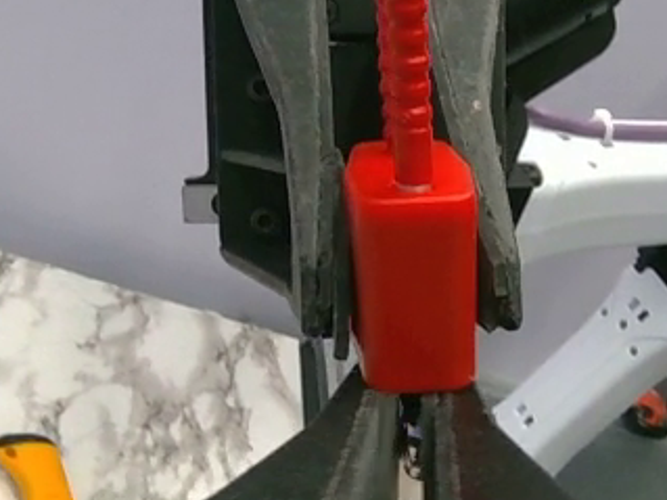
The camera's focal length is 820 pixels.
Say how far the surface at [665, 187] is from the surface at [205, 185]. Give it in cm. My estimate is 25.4 centimetres.
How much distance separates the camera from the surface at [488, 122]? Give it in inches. 5.6 inches from the camera.
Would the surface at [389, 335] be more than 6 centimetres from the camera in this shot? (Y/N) Y
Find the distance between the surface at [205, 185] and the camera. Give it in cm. About 20.5 centimetres.
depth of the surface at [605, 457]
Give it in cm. Depth: 91.1 centimetres.
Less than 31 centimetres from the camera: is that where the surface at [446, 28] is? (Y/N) Y
